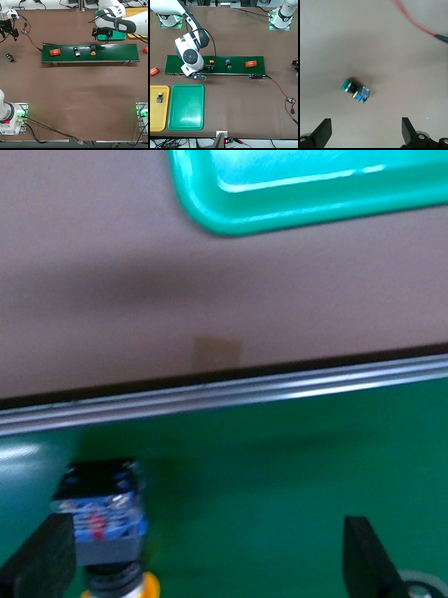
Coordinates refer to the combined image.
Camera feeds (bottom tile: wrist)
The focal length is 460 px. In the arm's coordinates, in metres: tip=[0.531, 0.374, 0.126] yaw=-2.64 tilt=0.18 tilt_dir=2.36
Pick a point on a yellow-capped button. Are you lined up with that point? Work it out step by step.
Yellow-capped button: at (109, 544)
Where the gripper would land: (213, 447)
Error right in the picture ≈ -0.049 m
Error up in the picture ≈ -0.035 m
Picture right, in the arm's axes = (cos(yaw), sin(yaw)) = (cos(-2.64), sin(-2.64)) = (-0.877, -0.481)
Picture up, in the arm's axes = (-sin(yaw), cos(yaw)) = (0.481, -0.877)
Move = error right × picture right + error up × picture up = -0.049 × (-0.877, -0.481) + (-0.035) × (0.481, -0.877) = (0.026, 0.054) m
Target = tip + move = (0.531, 0.374) + (0.026, 0.054) = (0.557, 0.428) m
Distance to move = √(0.026² + 0.054²) = 0.060 m
Lined up (within 0.02 m)? 0.060 ≥ 0.02, so no
